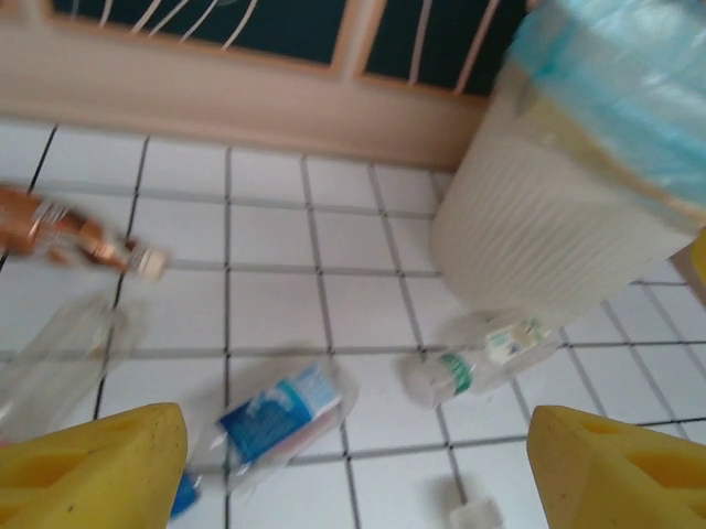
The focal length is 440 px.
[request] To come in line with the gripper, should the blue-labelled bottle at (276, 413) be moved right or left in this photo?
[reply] Right
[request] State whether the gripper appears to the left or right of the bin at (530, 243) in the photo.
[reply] Left
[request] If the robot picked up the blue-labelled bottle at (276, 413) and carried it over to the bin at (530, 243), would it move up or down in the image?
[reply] Up
